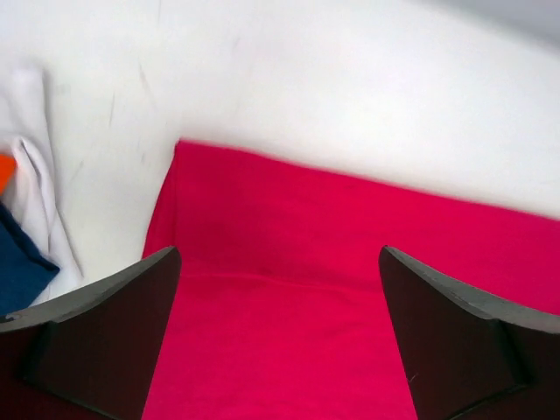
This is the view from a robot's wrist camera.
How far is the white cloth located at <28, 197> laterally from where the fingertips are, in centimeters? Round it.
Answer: left 20 centimeters
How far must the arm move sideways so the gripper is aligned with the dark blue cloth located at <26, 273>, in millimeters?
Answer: left 196 millimeters
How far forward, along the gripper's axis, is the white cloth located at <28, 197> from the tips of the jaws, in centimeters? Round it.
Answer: 10 centimeters
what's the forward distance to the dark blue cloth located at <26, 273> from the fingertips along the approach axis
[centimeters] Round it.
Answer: 5 centimeters
